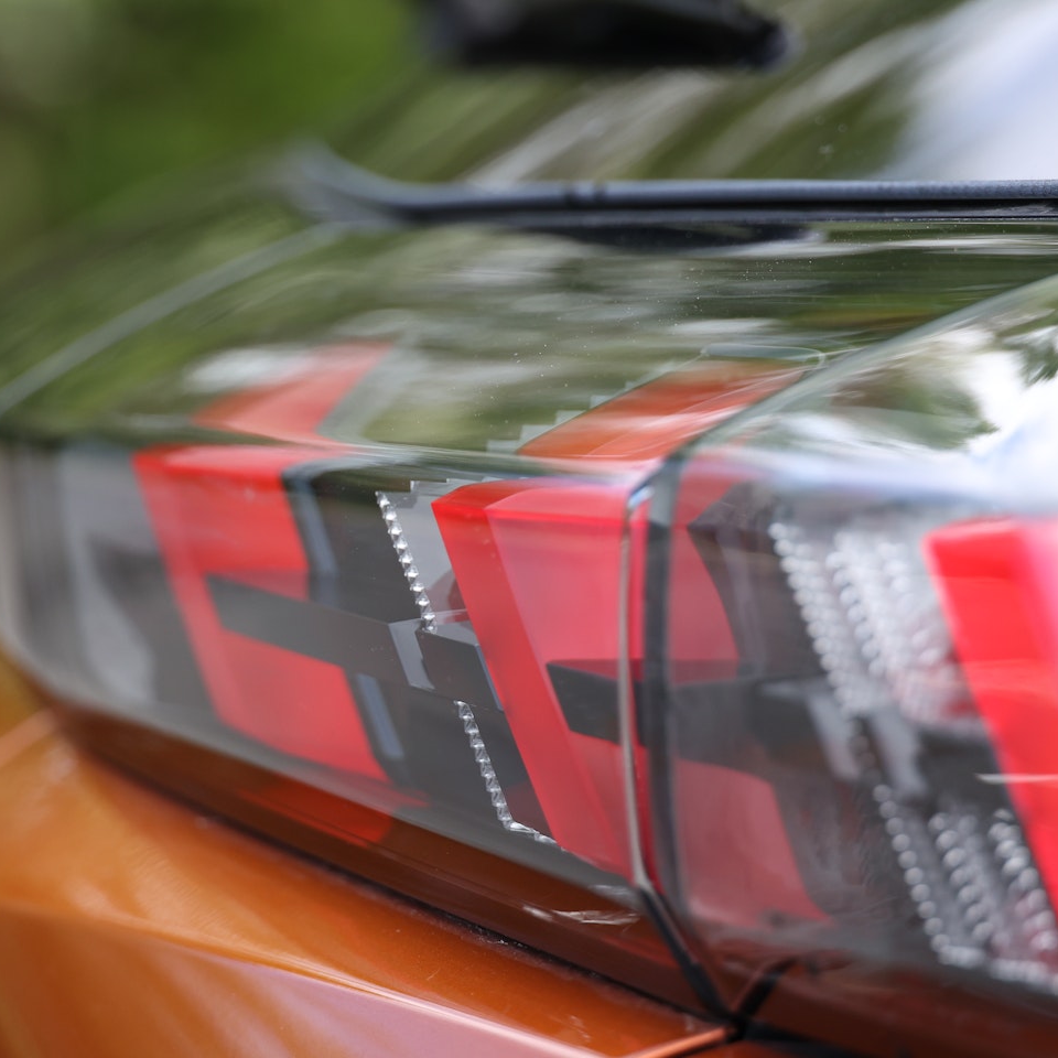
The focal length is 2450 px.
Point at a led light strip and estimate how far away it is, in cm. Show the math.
Pixel: (459, 704)
Edges: (379, 492), (538, 841)
Size in the image = sqrt((538 - 379)**2 + (841 - 492)**2) = 384 px
True size ~ 11.0 cm
Depth = focal length * true size / size in the image = 2450 * 11.0 / 384 = 70.2 cm
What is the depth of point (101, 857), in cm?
83.6
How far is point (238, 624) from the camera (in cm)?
77.6
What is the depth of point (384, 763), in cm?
73.8
